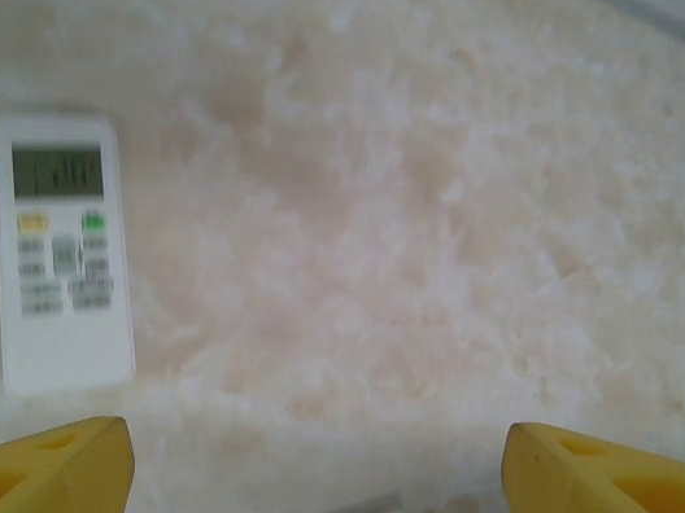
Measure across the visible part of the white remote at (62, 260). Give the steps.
Real size ≈ 12.9 cm
Opposite edges: (54, 115), (70, 388)
Size in pixels = √((70 − 54)² + (388 − 115)²) = 273 px
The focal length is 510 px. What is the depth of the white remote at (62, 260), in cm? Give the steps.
Depth = focal length × real size / size in pixels = 510 × 12.9 / 273 = 24.1 cm
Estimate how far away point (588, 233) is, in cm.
38.5
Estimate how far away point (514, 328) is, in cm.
34.1
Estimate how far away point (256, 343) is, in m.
0.274
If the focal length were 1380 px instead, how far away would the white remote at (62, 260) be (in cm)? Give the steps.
Depth = focal length × real size / size in pixels = 1380 × 12.9 / 273 = 65.2 cm
